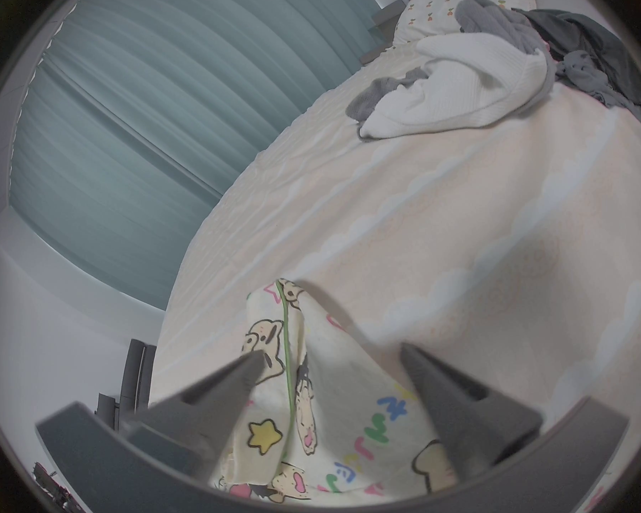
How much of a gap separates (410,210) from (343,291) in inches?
2.84

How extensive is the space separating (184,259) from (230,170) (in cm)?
62.9

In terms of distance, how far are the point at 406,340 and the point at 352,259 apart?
0.065 meters

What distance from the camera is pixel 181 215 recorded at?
1.179m

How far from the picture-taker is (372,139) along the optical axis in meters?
0.192

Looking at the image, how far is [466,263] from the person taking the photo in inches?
3.09

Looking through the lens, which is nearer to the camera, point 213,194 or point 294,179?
point 294,179

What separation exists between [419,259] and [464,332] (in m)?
0.046

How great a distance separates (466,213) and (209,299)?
380 mm

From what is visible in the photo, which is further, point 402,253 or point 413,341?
point 402,253

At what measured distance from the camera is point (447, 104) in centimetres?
11.0

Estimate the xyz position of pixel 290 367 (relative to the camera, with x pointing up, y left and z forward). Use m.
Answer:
(-0.072, 0.020, 0.108)

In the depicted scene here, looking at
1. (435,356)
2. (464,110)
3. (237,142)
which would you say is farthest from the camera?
(237,142)

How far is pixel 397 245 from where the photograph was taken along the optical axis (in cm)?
11.1

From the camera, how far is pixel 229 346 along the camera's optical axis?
0.192 meters

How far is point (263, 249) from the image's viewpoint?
0.807 feet

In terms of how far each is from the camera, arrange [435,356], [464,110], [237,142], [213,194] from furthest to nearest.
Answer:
[213,194], [237,142], [464,110], [435,356]

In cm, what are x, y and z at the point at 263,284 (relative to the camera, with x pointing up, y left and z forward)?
(-3.1, 6.5, 20.3)

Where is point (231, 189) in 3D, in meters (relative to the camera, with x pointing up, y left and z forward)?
(0.331, 0.445, 0.844)

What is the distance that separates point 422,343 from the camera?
0.074 m

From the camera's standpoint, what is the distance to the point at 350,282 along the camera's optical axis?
12.1 cm

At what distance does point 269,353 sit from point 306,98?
1.293 metres

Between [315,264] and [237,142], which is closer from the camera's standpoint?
[315,264]
